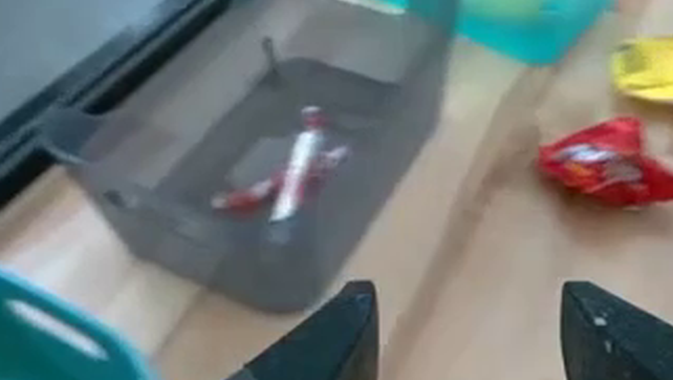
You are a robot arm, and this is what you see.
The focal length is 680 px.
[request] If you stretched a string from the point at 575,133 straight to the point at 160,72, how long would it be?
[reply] around 0.259 m
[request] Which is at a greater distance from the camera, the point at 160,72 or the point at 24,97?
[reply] the point at 24,97
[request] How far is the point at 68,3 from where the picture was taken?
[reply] around 2.146 m
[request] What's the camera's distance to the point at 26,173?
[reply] around 0.405 m
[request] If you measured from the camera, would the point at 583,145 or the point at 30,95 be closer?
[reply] the point at 583,145
